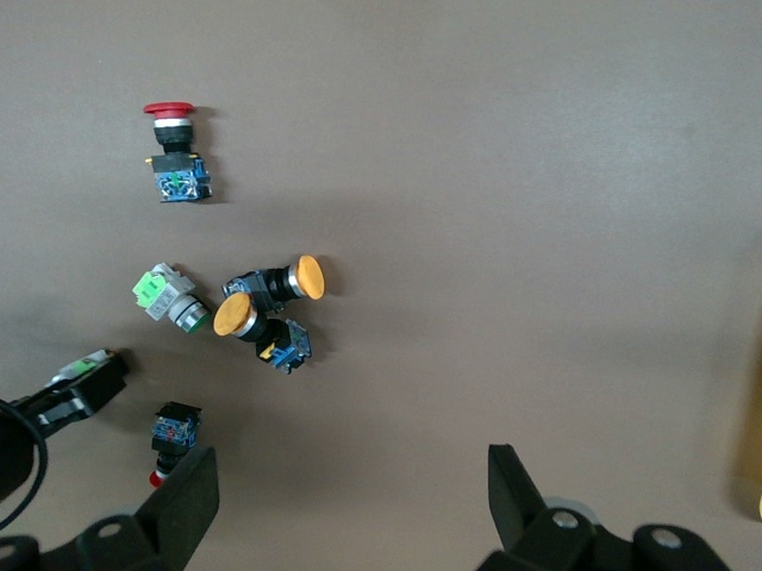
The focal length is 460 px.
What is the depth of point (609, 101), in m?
0.348
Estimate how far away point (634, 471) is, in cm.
41.4
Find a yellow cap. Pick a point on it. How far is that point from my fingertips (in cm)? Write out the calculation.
Where the fingertips would meet: pixel (353, 455), depth ≈ 16.4 cm
Yellow cap: pixel (233, 312), depth ≈ 35.7 cm
Ahead = object depth - fingertip depth = 35.7 - 16.4 = 19.3 cm
Right of the fingertips ≈ -10.5 cm
Down from the fingertips ≈ -4.0 cm
Distance = √(ahead² + right² + down²) = √(19.3² + (-10.5)² + (-4.0)²) = 22.3 cm
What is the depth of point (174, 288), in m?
0.396
